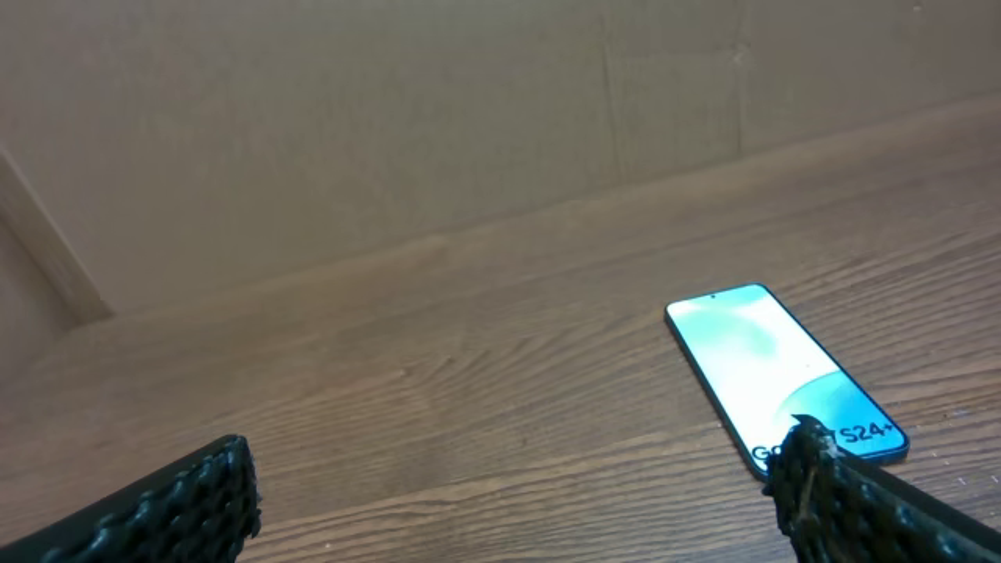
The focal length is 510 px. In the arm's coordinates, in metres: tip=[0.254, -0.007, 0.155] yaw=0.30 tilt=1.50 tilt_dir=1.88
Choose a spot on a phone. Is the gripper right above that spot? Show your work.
Phone: pixel (773, 377)
Spot straight below the gripper: below the picture
Gap right in the picture ≈ 0.130 m
Gap up in the picture ≈ 0.163 m
Picture right, in the arm's axes = (cos(yaw), sin(yaw)) = (cos(0.30), sin(0.30)) = (0.955, 0.296)
Picture up, in the arm's axes = (-sin(yaw), cos(yaw)) = (-0.296, 0.955)
Move = gap right · picture right + gap up · picture up = 0.130 · (0.955, 0.296) + 0.163 · (-0.296, 0.955) = (0.076, 0.194) m
Goal = tip + move = (0.254, -0.007) + (0.076, 0.194) = (0.330, 0.187) m
Length of the move = √(0.076² + 0.194²) = 0.208 m
Lined up (within 0.02 m)? 0.208 ≥ 0.02, so no
